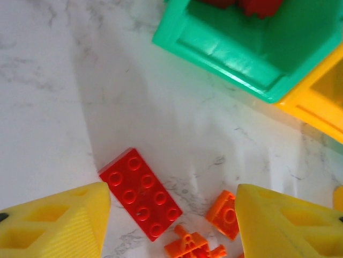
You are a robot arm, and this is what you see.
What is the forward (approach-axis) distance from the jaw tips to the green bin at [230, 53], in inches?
Looks like 3.8 inches.

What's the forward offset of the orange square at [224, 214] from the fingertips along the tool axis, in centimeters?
5.5 centimeters more.

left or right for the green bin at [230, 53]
Going by the photo, right.

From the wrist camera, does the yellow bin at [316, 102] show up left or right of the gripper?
The answer is right.

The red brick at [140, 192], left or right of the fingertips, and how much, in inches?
Best guess: 0.9 inches to the left.

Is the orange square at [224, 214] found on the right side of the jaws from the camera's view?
Yes.

